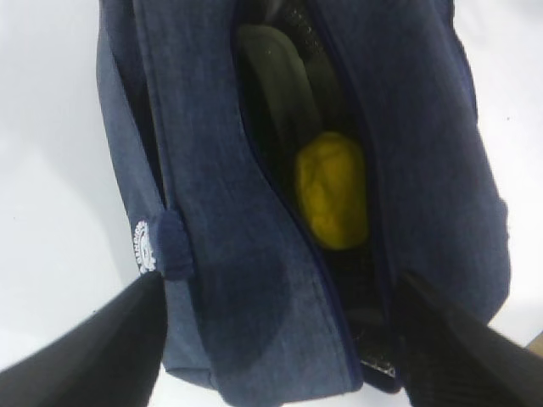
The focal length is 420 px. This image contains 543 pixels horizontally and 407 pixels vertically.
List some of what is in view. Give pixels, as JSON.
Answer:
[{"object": "lemon", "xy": [332, 191]}, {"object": "lunch box", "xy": [277, 72]}]

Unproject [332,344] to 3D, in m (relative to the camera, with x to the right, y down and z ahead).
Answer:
(0.018, 0.046, 0.124)

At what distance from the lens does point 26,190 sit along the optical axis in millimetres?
282

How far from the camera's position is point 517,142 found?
0.421 meters

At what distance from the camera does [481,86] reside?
420mm

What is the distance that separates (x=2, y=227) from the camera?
0.898ft

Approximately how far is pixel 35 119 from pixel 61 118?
0.017 metres

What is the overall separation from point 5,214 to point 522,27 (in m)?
0.515

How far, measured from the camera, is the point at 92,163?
0.967ft

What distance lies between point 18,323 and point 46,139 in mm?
122

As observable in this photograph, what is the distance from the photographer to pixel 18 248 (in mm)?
274

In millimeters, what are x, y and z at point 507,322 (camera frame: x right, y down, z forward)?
(213, 120, 380)

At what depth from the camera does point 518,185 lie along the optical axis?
412 millimetres

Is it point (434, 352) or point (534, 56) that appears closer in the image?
point (434, 352)

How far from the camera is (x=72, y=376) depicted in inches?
2.73

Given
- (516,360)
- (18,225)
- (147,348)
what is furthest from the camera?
(18,225)

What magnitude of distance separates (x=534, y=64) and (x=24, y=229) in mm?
501

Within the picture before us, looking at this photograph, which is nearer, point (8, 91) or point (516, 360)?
point (516, 360)
